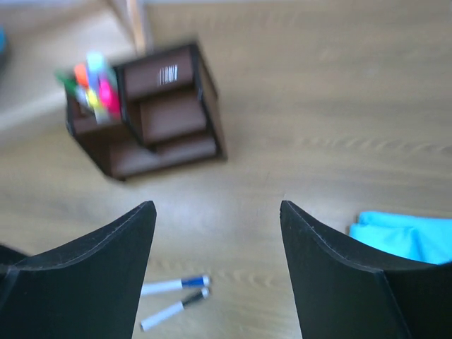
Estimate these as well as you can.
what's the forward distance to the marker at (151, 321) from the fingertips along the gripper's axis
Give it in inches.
0.3 inches
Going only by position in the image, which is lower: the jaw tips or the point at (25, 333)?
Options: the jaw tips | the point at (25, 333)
the point at (25, 333)
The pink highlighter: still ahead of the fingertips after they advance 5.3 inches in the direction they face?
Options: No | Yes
Yes
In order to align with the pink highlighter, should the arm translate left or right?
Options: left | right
left
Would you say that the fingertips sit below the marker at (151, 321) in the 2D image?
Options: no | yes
no
